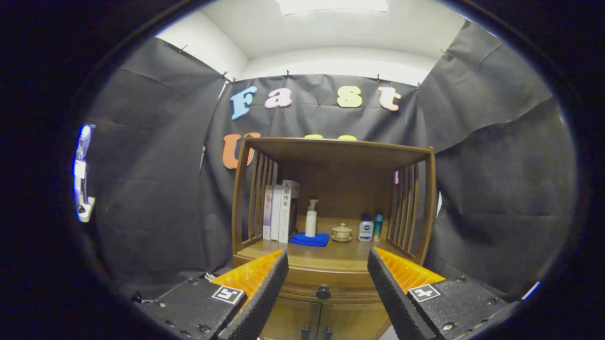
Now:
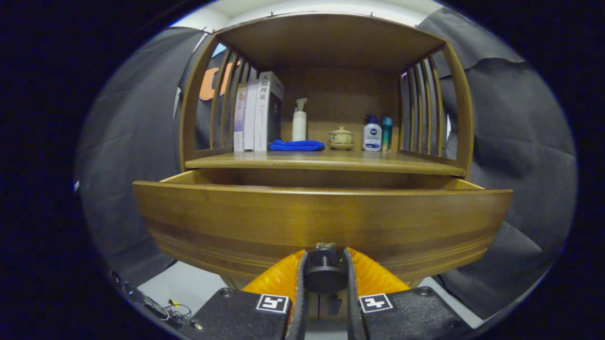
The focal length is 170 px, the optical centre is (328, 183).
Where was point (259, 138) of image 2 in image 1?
[282, 234]
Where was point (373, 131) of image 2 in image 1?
[366, 227]
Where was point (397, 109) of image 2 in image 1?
[388, 205]
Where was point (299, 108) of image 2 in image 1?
[311, 207]
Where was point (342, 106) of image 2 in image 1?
[345, 204]
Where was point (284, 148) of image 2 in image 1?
[299, 242]
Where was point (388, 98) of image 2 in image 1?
[382, 196]
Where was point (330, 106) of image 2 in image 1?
[336, 205]
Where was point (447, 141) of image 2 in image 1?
[436, 217]
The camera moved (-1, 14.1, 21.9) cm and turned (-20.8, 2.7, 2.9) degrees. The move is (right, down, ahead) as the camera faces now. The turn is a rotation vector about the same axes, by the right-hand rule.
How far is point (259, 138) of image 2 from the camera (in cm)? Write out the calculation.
In image 1: (282, 234)
Lens distortion: too large to triangulate
Depth by eye ~ 41.1 cm
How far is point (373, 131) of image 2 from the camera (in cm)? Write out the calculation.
In image 1: (366, 227)
Lens distortion: too large to triangulate
Depth by eye ~ 52.2 cm
